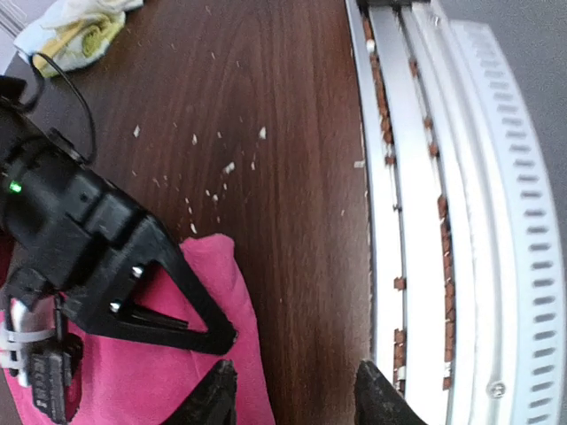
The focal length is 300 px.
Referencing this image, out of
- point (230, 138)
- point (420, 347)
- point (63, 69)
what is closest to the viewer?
point (420, 347)

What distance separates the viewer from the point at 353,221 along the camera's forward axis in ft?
0.562

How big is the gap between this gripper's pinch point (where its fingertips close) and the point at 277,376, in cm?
7.3

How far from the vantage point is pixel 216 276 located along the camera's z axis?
157 mm

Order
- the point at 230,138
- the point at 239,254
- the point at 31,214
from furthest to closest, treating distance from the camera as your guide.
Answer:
1. the point at 230,138
2. the point at 239,254
3. the point at 31,214

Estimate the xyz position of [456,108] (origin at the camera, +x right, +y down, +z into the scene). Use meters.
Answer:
(0.114, -0.078, 0.174)

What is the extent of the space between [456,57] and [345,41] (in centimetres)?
9.0

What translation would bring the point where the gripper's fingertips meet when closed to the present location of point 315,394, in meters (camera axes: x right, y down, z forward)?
(0.013, 0.045, 0.056)

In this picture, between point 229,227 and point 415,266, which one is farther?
point 229,227

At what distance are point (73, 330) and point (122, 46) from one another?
0.307 m

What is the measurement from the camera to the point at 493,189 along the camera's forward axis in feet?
0.511

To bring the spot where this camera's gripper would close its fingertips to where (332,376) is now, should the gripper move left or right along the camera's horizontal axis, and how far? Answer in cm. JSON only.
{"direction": "right", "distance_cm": 2.2}

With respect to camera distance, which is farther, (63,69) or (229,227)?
(63,69)

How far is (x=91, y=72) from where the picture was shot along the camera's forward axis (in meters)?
0.271

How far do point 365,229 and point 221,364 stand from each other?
0.113 metres

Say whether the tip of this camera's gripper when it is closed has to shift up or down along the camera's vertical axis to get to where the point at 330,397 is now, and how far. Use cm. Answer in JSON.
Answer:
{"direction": "down", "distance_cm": 4.7}

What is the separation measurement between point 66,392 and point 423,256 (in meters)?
0.221

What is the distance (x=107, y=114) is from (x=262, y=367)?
26.1 centimetres

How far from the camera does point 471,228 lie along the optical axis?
15.4cm

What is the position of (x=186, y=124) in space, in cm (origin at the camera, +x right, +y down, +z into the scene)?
(-8.1, -7.5, 21.4)

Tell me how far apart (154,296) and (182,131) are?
0.415 ft

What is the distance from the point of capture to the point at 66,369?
0.116 m

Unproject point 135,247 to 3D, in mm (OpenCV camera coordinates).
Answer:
(-68, 11, 118)

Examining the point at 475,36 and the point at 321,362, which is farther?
the point at 475,36

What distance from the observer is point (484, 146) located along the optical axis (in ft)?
0.537

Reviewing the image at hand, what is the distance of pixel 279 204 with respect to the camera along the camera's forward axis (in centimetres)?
18.2

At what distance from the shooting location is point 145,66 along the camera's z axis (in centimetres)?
24.8
